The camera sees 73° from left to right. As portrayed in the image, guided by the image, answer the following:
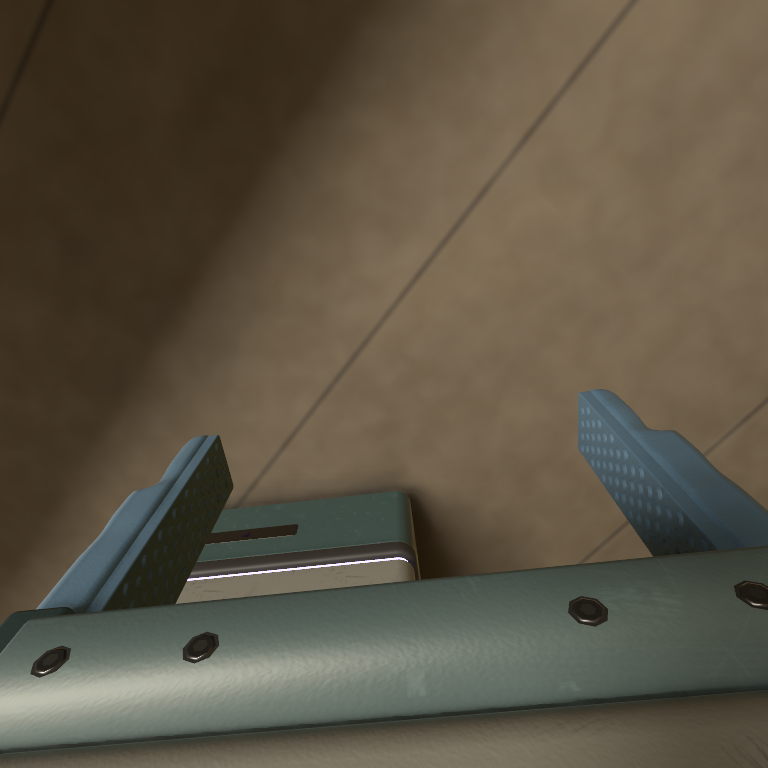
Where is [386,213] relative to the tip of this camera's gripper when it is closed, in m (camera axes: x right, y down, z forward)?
(-0.002, -0.228, 0.472)

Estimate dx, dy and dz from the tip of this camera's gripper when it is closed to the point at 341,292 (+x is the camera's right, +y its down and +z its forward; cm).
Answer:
(-6.0, -13.7, 50.9)

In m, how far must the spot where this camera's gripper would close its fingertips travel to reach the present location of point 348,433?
0.591

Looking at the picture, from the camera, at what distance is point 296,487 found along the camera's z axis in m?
0.784

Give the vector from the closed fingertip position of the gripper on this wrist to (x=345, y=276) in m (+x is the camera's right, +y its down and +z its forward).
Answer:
(-0.054, -0.157, 0.501)

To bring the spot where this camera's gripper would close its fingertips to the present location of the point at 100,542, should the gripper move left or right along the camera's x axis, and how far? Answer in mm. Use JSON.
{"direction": "left", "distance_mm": 68}

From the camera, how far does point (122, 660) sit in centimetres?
6.8

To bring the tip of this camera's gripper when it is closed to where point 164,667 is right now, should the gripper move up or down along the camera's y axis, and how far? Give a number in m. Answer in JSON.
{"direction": "down", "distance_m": 0.018}

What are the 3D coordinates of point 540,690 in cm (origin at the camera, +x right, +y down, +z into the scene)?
(1.7, 3.4, 5.6)

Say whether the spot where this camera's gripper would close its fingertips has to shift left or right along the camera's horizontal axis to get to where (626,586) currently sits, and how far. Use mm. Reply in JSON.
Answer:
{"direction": "right", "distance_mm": 27}

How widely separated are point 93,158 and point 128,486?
0.460m

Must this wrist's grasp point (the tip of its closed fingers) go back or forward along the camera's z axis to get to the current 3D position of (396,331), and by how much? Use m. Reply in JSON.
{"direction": "forward", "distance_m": 0.528}

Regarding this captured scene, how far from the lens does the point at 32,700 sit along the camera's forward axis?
6.4 centimetres

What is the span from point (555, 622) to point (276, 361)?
668mm

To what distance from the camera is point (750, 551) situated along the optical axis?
0.071 m

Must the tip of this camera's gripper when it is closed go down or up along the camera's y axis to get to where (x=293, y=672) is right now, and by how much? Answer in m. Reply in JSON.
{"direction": "down", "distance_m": 0.017}

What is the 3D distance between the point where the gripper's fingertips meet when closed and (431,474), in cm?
62.6

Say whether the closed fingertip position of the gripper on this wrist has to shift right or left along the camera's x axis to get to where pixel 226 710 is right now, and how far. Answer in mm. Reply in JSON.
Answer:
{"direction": "left", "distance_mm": 23}

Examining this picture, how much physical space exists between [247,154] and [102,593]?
60.9 centimetres

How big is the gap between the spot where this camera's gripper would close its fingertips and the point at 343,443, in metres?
0.600
